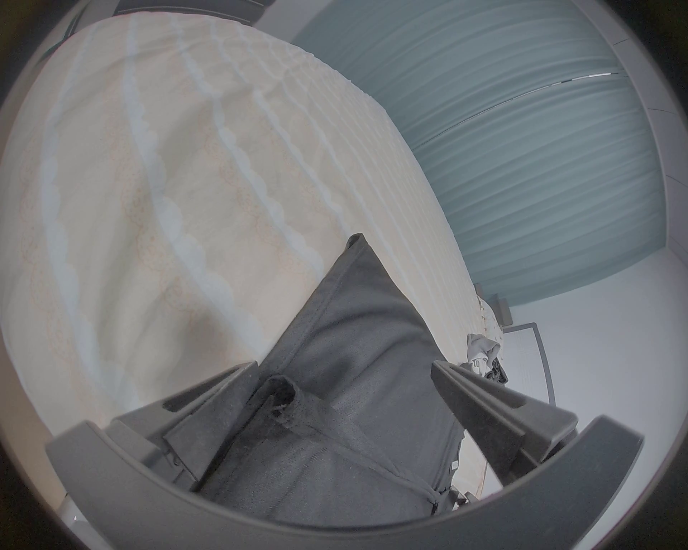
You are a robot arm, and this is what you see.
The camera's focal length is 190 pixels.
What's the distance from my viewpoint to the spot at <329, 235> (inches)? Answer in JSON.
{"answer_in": 7.5}
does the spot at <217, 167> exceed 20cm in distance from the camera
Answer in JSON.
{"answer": false}
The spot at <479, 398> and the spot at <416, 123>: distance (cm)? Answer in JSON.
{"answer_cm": 169.5}
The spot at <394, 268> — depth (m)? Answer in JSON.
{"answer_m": 0.283}
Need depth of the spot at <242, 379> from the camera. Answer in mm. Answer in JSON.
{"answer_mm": 78}
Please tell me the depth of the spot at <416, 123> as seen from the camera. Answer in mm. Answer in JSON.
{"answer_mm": 1119}
